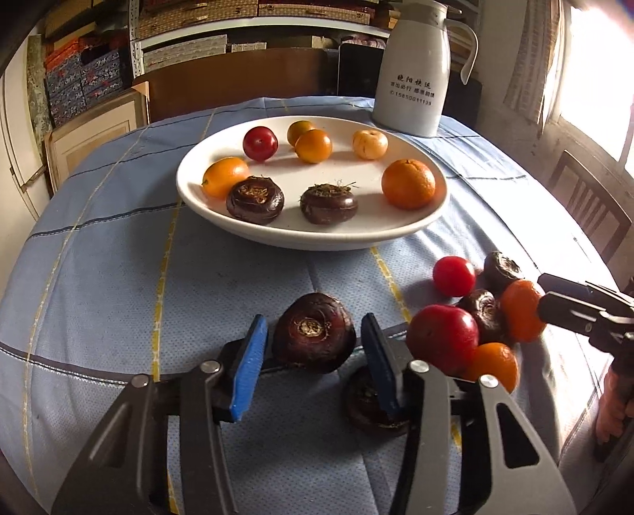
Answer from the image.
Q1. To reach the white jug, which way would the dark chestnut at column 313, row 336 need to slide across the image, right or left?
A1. right

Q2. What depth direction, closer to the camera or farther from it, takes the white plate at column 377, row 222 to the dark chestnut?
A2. closer

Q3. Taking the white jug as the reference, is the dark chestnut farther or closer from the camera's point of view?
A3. closer

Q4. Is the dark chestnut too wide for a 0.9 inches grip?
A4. yep

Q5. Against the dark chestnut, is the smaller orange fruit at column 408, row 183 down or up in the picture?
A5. up

